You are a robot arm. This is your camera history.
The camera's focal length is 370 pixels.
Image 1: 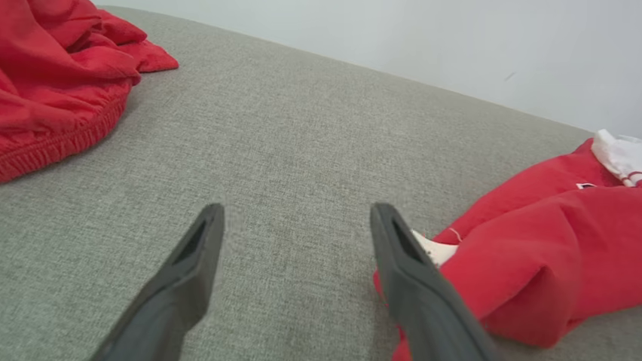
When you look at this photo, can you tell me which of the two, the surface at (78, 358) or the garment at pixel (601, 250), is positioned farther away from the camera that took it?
garment at pixel (601, 250)
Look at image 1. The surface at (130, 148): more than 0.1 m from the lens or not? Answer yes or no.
yes
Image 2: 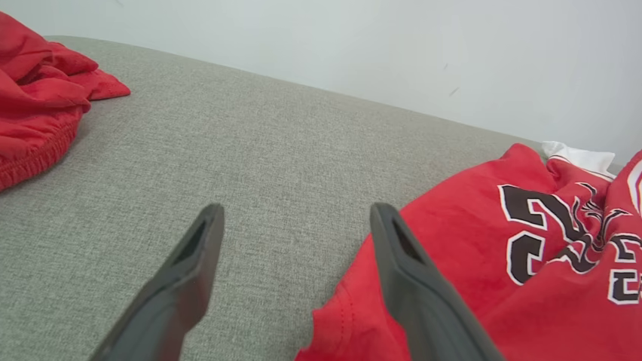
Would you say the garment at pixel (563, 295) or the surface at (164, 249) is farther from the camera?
garment at pixel (563, 295)
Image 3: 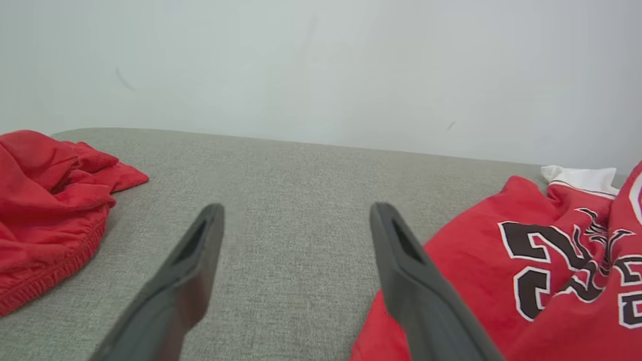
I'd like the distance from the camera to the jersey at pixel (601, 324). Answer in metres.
0.23
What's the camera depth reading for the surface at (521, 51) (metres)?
0.60
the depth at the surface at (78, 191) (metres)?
0.23
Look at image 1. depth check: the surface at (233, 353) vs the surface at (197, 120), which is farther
surface at (197, 120)
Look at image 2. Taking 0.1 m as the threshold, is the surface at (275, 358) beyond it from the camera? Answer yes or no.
yes
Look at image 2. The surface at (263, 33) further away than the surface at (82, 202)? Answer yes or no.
yes
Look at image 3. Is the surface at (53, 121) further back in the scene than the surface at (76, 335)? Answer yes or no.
yes
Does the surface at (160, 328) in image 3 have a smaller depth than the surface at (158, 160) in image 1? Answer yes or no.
yes
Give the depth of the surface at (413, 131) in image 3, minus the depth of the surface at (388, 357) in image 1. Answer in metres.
0.50
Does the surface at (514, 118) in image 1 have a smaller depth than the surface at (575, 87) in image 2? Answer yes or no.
yes
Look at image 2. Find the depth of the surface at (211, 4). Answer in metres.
0.53
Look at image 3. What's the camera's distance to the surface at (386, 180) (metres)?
0.38
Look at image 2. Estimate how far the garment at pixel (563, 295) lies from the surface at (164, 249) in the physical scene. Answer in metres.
0.22
